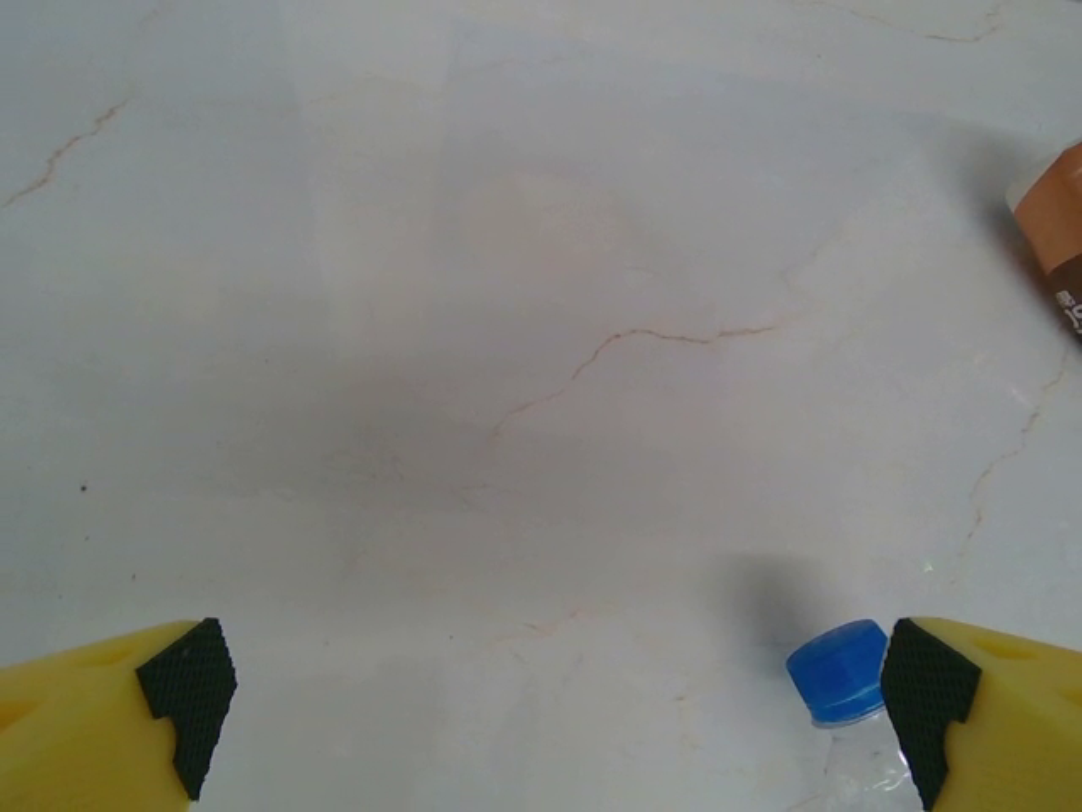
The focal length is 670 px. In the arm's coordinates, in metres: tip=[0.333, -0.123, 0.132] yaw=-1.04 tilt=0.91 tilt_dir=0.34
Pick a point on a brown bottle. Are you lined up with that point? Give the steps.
Brown bottle: at (1045, 198)
Going straight down, the gripper lands at: (463, 688)
Offset right in the picture ≈ 0.239 m
Offset up in the picture ≈ 0.192 m
Picture right, in the arm's axes = (cos(yaw), sin(yaw)) = (cos(-1.04), sin(-1.04)) = (0.506, -0.862)
Picture up, in the arm's axes = (-sin(yaw), cos(yaw)) = (0.862, 0.506)
Move = offset right * picture right + offset up * picture up = 0.239 * (0.506, -0.862) + 0.192 * (0.862, 0.506) = (0.286, -0.109) m
Goal = tip + move = (0.333, -0.123) + (0.286, -0.109) = (0.619, -0.232) m
Distance to move = sqrt(0.286^2 + (-0.109)^2) = 0.306 m
Lined up (within 0.02 m)? 0.306 >= 0.02, so no
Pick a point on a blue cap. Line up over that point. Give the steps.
Blue cap: at (836, 667)
Going straight down, the gripper lands at: (463, 688)
Offset right in the picture ≈ 0.098 m
Offset up in the picture ≈ 0.003 m
Picture right, in the arm's axes = (cos(yaw), sin(yaw)) = (cos(-1.04), sin(-1.04)) = (0.506, -0.862)
Picture up, in the arm's axes = (-sin(yaw), cos(yaw)) = (0.862, 0.506)
Move = offset right * picture right + offset up * picture up = 0.098 * (0.506, -0.862) + 0.003 * (0.862, 0.506) = (0.052, -0.083) m
Goal = tip + move = (0.333, -0.123) + (0.052, -0.083) = (0.385, -0.206) m
Distance to move = sqrt(0.052^2 + (-0.083)^2) = 0.098 m
Already lined up (within 0.02 m)? 0.098 >= 0.02, so no
